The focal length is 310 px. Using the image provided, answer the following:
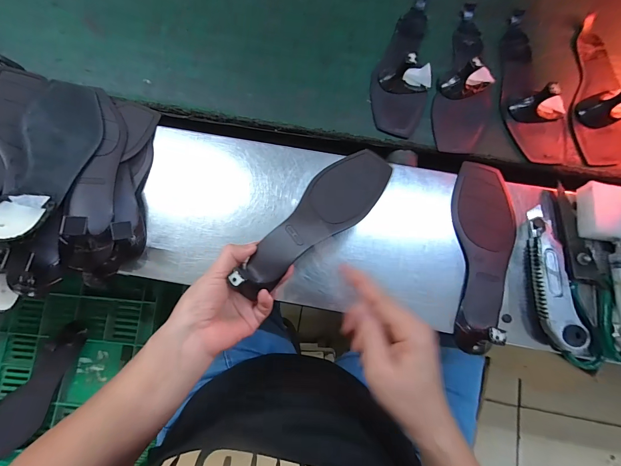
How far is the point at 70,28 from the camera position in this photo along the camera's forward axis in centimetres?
43.1

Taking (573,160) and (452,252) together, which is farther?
(573,160)

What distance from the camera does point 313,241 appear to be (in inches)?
12.27

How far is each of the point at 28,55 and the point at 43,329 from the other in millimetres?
467

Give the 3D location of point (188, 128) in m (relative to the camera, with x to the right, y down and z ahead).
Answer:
(-0.172, -0.147, 0.414)

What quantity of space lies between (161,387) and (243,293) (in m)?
0.11

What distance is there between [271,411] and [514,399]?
1.21 metres

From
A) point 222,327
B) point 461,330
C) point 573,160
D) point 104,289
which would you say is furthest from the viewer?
point 104,289

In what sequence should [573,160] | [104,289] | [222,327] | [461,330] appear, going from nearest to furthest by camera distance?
[222,327] → [461,330] → [573,160] → [104,289]

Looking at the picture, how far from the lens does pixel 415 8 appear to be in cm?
46.6

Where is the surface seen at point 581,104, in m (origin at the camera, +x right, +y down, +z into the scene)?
(0.383, -0.183, 0.447)

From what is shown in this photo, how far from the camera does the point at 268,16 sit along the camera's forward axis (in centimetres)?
45.1

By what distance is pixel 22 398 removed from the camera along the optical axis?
0.54 m

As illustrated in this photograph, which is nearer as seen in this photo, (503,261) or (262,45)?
(503,261)

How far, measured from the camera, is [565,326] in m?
0.35

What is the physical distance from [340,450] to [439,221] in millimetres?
273

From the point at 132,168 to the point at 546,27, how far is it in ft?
2.18

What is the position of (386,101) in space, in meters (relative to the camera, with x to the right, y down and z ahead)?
(0.108, -0.188, 0.436)

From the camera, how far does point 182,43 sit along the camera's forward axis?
1.456 ft

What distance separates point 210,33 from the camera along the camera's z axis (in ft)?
1.48

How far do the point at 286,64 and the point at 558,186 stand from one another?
1.312ft

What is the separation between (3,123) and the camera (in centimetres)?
33.3
